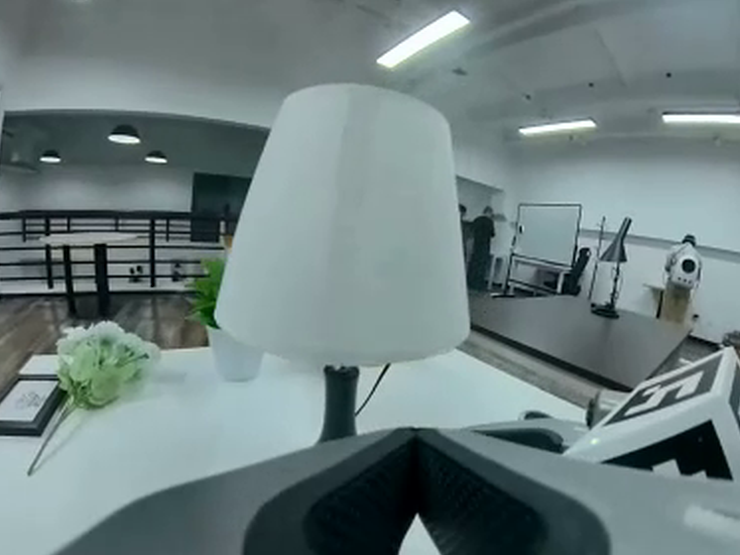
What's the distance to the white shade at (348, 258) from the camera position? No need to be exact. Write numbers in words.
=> six inches
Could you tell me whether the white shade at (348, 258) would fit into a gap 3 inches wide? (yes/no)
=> no
